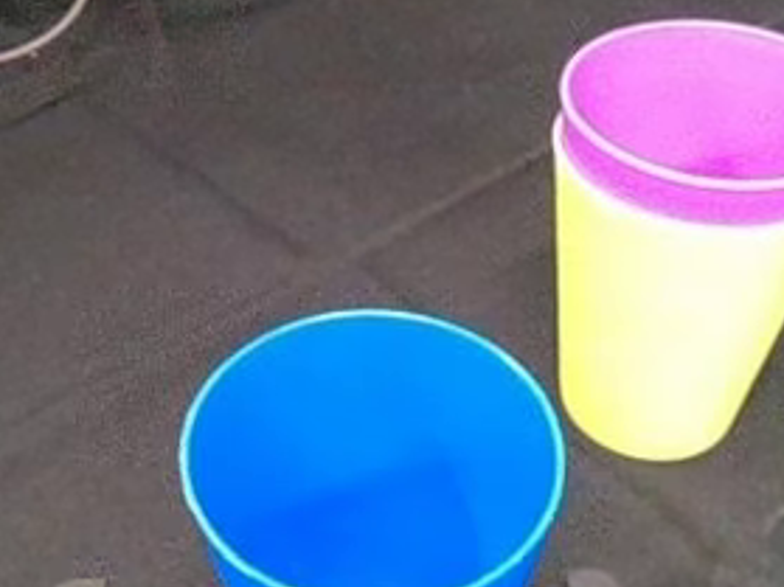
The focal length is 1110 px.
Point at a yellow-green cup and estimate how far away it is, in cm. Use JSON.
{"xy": [673, 335], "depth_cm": 24.5}
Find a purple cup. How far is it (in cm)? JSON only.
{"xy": [717, 116], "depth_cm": 26.5}
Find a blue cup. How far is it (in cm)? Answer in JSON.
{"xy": [372, 526], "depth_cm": 24.0}
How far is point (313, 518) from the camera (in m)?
0.24
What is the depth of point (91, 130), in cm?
41.1
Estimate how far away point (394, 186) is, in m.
0.37
